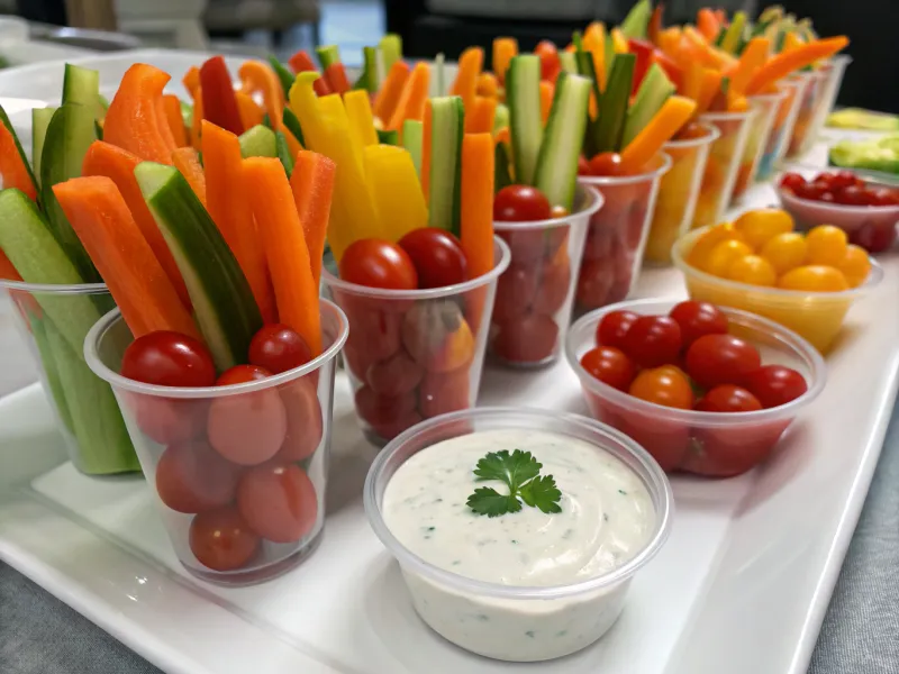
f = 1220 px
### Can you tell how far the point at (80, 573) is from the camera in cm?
approximately 35.0 cm

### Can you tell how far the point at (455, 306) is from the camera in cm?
approximately 38.0 cm

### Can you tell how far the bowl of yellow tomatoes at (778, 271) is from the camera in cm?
approximately 48.8 cm

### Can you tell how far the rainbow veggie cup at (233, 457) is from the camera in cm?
approximately 32.1 cm

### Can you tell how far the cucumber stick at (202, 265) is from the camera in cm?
approximately 32.2 cm

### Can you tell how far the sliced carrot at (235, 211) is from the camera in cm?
approximately 33.2 cm

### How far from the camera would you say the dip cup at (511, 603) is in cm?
approximately 31.2 cm

